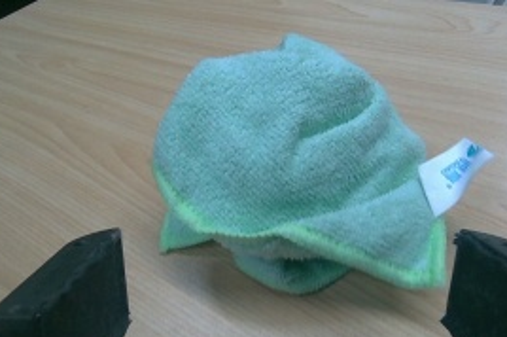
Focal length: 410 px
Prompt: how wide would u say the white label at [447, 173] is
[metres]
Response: 0.016 m

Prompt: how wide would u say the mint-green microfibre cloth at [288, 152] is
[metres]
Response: 0.109 m

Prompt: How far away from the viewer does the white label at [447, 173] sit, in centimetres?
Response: 15.9 cm

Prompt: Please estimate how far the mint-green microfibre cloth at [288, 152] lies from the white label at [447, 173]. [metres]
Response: 0.063 m

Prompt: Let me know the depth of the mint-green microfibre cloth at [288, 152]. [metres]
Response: 0.153 m

